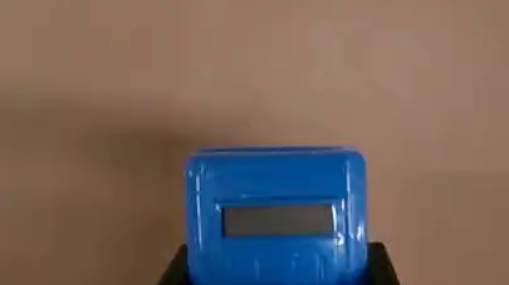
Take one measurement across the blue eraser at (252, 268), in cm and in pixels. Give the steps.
Real size ≈ 4.8 cm
Edge pixels: (188, 269), (366, 267)
Size in pixels = √((366 − 188)² + (269 − 267)²) = 178 px
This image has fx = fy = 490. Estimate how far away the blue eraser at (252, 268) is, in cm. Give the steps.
Distance from the camera = focal length × real size ÷ size in pixels = 490 × 4.8 ÷ 178 = 13.2 cm
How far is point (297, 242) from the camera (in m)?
0.13
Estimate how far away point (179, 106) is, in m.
0.30
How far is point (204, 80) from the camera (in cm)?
30.2
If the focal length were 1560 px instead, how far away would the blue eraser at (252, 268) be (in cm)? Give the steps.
Distance from the camera = focal length × real size ÷ size in pixels = 1560 × 4.8 ÷ 178 = 42.1 cm
